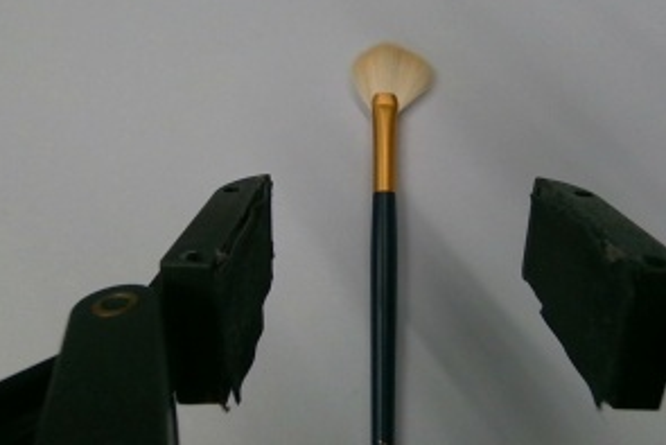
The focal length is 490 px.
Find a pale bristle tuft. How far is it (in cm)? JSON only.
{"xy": [389, 68], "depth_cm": 17.5}
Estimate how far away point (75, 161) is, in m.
0.185
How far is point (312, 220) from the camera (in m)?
0.163
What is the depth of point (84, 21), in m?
0.209
